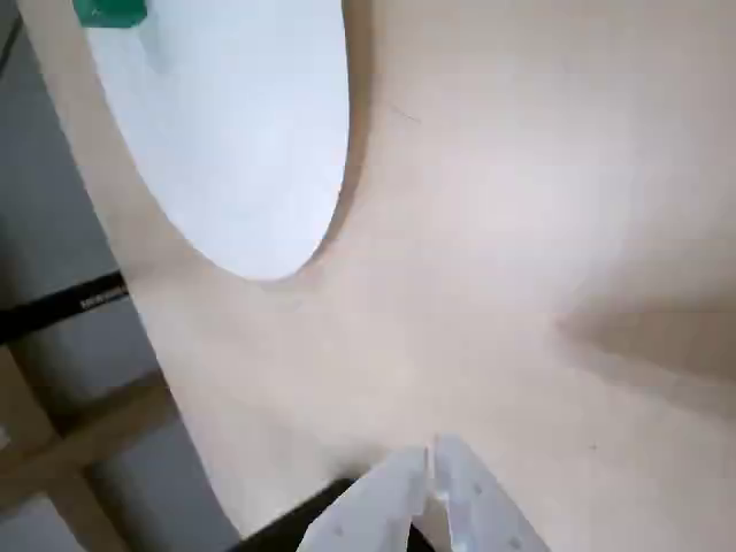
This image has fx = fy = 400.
Quick check: how far is pixel column 516, row 58 from pixel column 534, row 478?
A. 0.13 m
B. 0.06 m
A.
Is it pixel column 516, row 58 or pixel column 446, row 271 that's farther from the camera?
A. pixel column 446, row 271
B. pixel column 516, row 58
A.
Of the two, pixel column 507, row 488 and pixel column 636, row 530, which one is farther back?
A. pixel column 507, row 488
B. pixel column 636, row 530
A.
